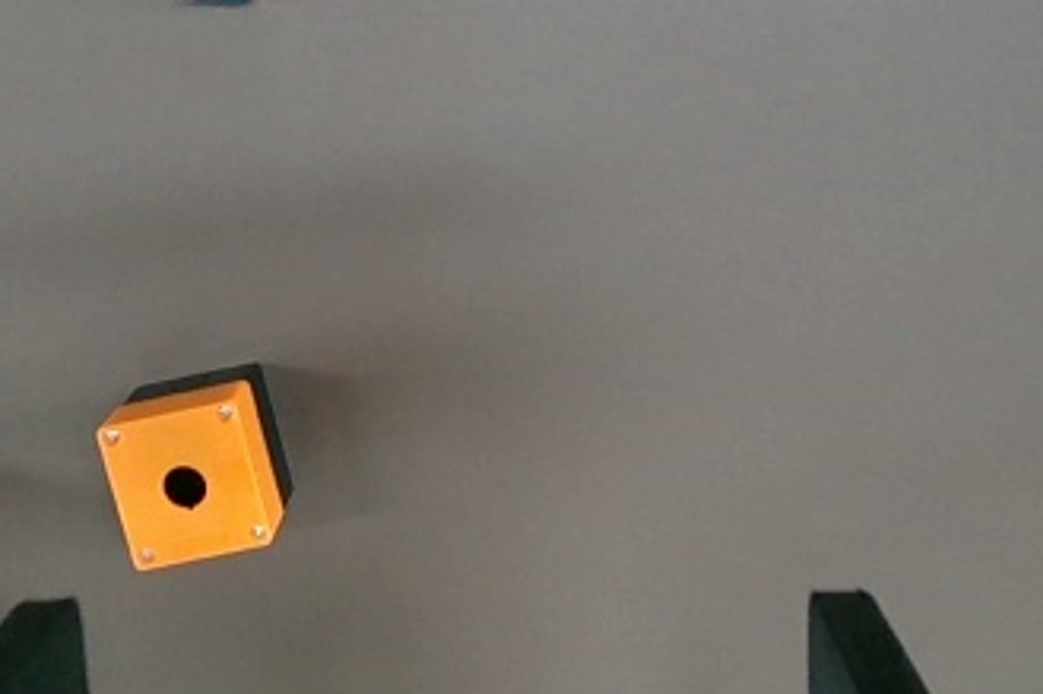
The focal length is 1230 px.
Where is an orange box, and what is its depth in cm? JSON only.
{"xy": [194, 464], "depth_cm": 61.2}
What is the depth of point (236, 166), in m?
0.649
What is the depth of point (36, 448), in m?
0.674
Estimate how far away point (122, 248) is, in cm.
65.6
